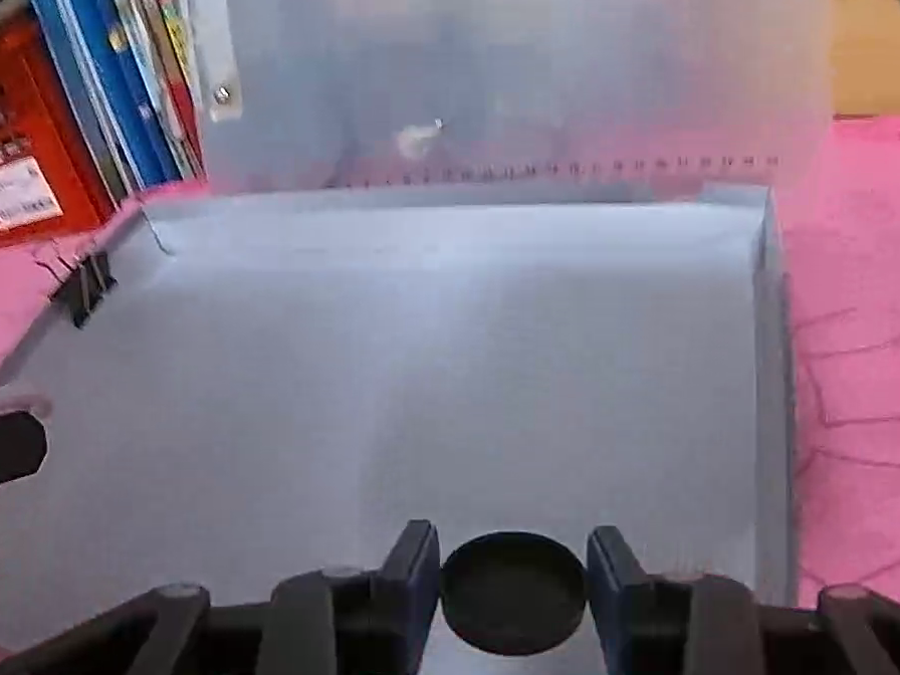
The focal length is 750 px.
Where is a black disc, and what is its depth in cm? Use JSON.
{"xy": [513, 592], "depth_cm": 14.3}
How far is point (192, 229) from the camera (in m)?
0.338
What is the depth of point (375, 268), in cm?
31.3
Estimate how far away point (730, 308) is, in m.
0.263
